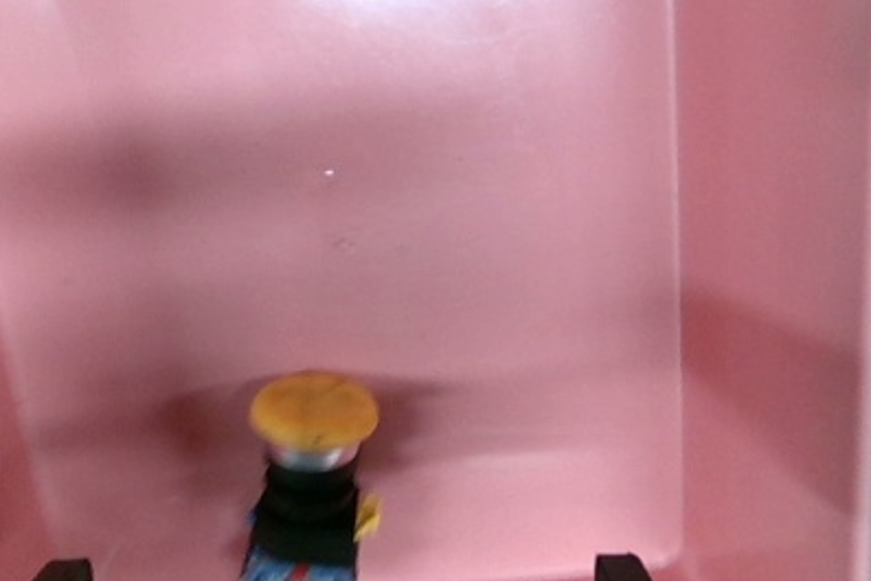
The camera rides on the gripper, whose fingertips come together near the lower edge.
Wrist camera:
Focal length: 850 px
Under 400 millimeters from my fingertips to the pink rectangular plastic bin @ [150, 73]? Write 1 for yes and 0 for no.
1

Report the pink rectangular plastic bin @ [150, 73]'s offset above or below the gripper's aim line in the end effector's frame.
106 millimeters up

